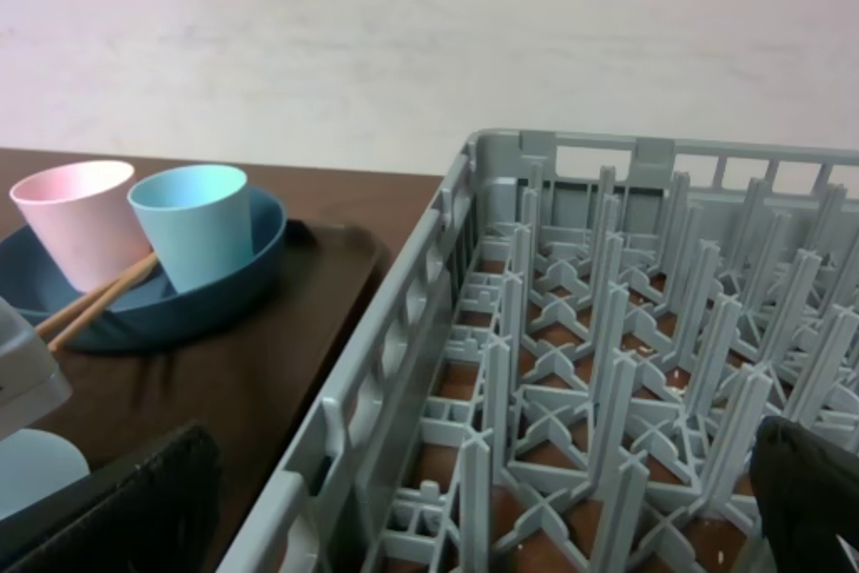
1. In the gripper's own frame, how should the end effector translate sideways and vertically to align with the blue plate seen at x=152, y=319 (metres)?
left: 0.201 and down: 0.097
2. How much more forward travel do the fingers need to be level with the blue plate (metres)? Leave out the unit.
0.220
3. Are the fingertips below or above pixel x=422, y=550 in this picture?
above
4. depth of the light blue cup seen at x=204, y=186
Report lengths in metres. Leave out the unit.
0.393
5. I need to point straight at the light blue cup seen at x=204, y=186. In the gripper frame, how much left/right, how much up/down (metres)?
left: 0.198 and down: 0.037
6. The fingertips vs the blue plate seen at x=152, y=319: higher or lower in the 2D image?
lower
